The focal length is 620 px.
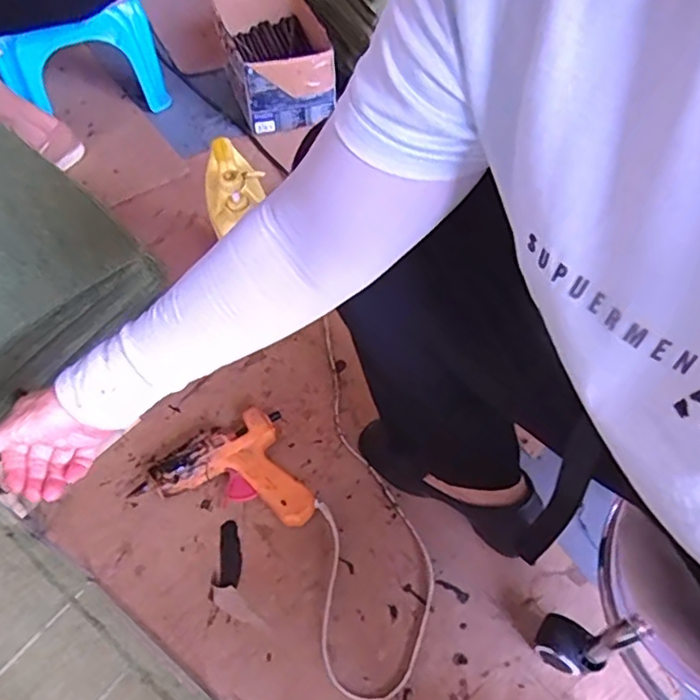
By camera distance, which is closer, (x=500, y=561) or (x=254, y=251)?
(x=254, y=251)

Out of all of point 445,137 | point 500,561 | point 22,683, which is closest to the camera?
point 445,137

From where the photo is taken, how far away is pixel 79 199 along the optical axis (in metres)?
0.763

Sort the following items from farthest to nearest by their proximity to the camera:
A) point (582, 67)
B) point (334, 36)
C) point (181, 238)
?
1. point (334, 36)
2. point (181, 238)
3. point (582, 67)

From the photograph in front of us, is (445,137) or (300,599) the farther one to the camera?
(300,599)

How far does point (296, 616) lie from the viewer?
2.239ft

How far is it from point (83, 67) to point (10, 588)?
1194 mm

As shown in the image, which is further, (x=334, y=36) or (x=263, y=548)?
(x=334, y=36)

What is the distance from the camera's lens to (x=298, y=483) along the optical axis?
2.442ft

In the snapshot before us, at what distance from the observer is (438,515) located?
736mm

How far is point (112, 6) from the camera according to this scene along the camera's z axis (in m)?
1.108

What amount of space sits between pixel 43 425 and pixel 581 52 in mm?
457

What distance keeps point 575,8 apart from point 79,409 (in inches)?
17.00

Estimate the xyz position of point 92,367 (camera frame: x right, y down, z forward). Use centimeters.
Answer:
(-19.6, 1.4, 48.1)

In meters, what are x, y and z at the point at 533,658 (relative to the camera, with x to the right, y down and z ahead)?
(0.191, 0.321, 0.645)

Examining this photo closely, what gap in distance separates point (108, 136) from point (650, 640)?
1.178m

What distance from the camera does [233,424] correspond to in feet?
2.638

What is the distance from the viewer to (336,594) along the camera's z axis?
0.693 metres

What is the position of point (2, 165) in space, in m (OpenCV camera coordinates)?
(-0.432, -0.229, 0.789)

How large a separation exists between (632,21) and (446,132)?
101 mm

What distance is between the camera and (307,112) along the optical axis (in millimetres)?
1174

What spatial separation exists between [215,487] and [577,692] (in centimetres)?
45.6

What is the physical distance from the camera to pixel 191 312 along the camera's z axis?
0.451 meters
